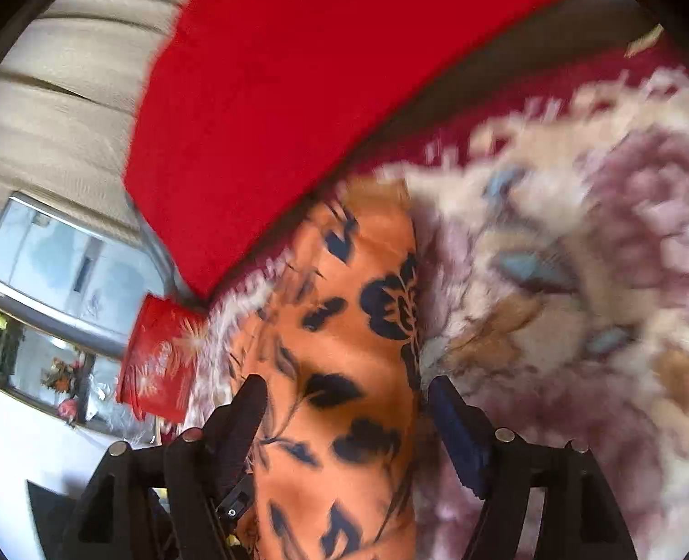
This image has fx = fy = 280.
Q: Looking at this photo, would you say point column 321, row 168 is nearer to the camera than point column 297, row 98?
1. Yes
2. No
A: 2
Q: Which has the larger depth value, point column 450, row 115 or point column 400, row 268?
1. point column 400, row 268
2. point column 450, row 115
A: 2
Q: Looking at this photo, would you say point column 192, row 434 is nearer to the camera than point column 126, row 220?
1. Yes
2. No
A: 1
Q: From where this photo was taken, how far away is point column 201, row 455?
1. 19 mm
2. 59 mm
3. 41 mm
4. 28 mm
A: 2
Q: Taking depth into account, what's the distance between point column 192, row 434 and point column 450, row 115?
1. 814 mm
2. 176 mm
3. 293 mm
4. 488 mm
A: 3
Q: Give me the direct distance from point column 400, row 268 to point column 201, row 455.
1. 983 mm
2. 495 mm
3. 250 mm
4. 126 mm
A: 4
